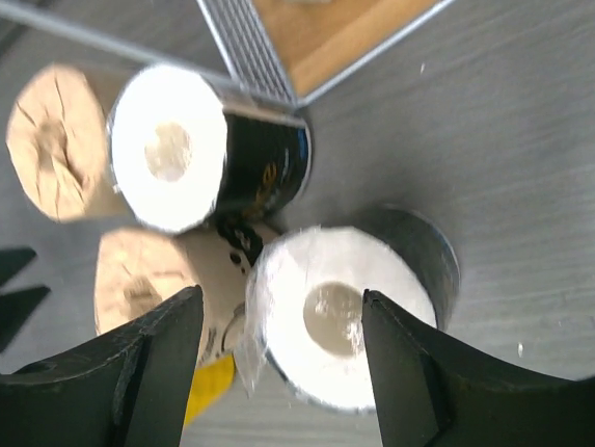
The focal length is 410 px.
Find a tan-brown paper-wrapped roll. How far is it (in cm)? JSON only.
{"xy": [55, 129], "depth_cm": 27.6}
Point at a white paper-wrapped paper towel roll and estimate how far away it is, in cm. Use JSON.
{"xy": [309, 280], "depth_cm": 20.7}
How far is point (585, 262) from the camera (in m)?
0.238
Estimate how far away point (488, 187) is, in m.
0.255
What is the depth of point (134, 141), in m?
0.253
